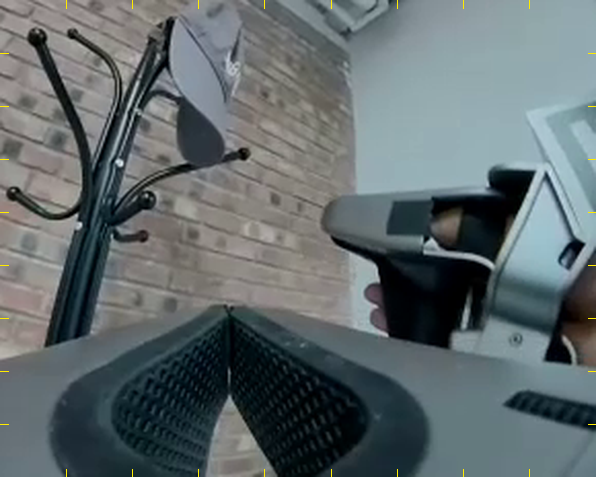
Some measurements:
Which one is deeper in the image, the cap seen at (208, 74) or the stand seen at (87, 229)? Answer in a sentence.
The stand, it's more distant.
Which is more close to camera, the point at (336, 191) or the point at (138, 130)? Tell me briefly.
Looks like the point at (138, 130).
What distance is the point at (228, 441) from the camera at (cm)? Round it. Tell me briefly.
Close to 79 centimeters.
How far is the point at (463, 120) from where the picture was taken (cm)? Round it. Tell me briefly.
108 centimeters, roughly.
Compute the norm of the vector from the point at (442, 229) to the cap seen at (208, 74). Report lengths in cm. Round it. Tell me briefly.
About 26 centimeters.
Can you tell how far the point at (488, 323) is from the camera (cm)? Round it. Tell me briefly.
About 13 centimeters.
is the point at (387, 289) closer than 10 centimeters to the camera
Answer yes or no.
No.
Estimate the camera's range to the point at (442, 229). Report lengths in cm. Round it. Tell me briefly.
Depth: 15 centimeters.
